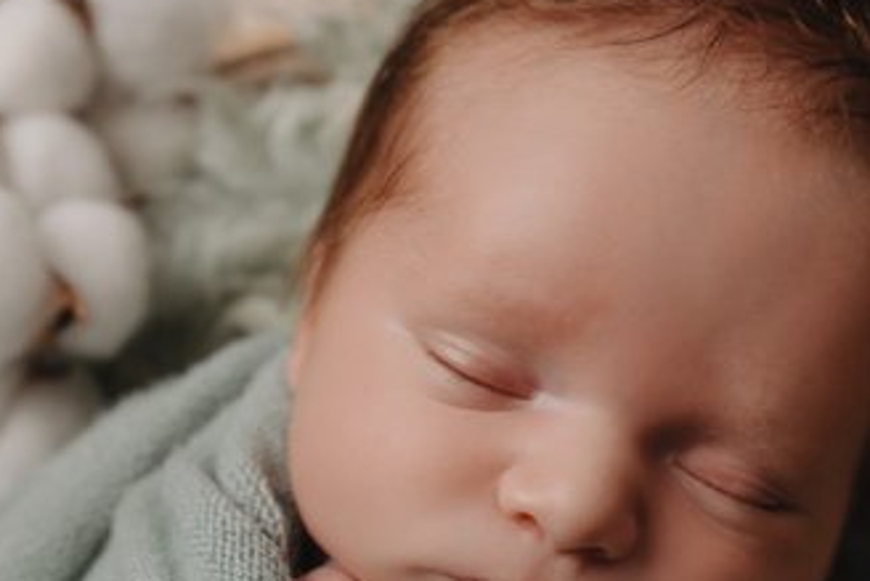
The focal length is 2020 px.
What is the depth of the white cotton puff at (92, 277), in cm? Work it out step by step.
Opposite edges: (85, 197), (112, 357)
Real size ~ 3.2 cm
Size in pixels = sqrt((112 - 85)**2 + (357 - 197)**2) = 162 px
Distance from the camera = focal length * real size / size in pixels = 2020 * 3.2 / 162 = 39.9 cm
